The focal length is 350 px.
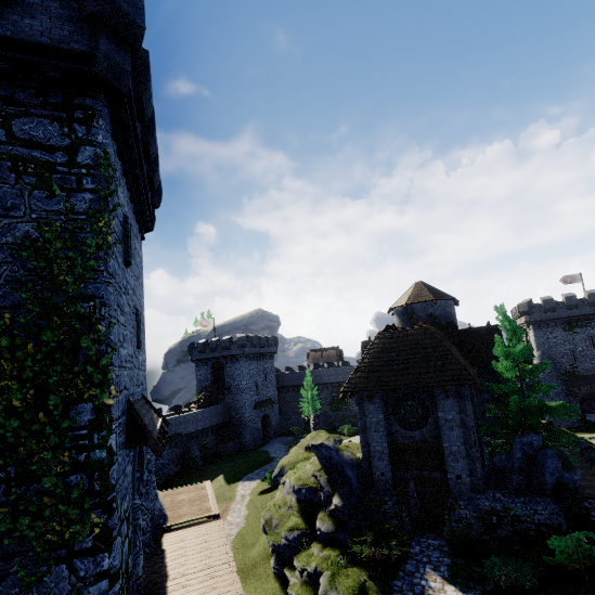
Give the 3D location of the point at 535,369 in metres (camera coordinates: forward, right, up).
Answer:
(18.02, 12.87, -3.88)

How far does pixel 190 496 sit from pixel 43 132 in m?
16.9

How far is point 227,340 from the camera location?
2187 inches

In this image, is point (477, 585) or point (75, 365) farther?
point (477, 585)

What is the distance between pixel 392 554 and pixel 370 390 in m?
7.33

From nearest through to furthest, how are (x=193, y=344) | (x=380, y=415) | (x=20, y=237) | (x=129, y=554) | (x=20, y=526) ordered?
(x=20, y=526), (x=20, y=237), (x=129, y=554), (x=380, y=415), (x=193, y=344)

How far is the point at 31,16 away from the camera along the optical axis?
875 cm

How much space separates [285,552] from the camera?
698 inches

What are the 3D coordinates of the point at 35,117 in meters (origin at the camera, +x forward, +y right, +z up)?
(8.75, -6.29, 4.31)

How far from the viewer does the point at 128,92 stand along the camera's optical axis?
1017 centimetres

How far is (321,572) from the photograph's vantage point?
15248 millimetres

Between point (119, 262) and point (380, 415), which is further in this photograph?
point (380, 415)

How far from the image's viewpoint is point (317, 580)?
15.4 meters

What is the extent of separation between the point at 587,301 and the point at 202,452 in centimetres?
5606

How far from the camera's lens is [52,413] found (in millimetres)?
7518

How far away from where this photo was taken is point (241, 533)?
2495 centimetres

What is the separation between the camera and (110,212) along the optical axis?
29.1ft

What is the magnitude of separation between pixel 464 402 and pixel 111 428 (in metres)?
15.7

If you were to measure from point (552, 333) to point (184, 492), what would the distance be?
49660 mm

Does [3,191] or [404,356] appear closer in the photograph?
[3,191]

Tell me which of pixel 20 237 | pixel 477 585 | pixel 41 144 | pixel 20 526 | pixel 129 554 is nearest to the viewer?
pixel 20 526

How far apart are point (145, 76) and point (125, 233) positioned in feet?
17.1

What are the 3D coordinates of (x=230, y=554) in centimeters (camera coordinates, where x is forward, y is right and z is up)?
(1205, -233, -903)
